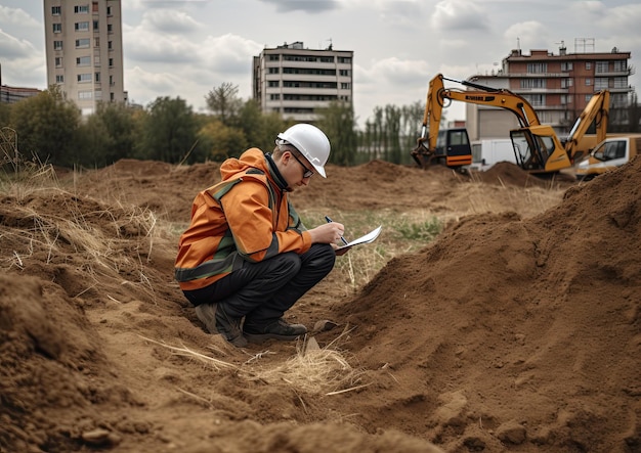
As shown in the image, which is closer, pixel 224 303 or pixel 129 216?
pixel 224 303

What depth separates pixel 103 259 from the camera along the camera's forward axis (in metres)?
4.97

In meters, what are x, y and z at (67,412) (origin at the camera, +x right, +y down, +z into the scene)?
(-0.85, 0.62, 2.12)

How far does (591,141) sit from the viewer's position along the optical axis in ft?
66.7

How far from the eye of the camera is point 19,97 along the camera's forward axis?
29.1 feet

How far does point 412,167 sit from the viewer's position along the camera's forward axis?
21.7 meters

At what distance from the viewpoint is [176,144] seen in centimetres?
2859

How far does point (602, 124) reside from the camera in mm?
19828

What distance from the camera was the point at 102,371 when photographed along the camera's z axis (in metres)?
2.48

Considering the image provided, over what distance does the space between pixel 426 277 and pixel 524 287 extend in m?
0.73

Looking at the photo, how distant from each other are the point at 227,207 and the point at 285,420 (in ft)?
5.54

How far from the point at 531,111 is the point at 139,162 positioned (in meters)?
12.3

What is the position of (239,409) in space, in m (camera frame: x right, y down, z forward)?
(-0.33, 0.74, 2.55)

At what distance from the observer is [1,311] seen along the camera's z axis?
2.25m

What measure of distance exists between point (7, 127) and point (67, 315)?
14.1 feet

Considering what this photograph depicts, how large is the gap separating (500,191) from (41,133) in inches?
431

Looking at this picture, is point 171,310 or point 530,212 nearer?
point 171,310

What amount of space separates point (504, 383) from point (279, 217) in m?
1.84

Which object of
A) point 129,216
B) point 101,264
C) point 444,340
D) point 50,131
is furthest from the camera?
point 50,131

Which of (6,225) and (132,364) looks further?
(6,225)

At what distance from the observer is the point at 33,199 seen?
5738mm

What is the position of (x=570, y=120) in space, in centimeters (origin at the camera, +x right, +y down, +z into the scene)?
(1339, -569, 3400)

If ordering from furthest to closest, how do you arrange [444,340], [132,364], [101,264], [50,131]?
[50,131] → [101,264] → [444,340] → [132,364]
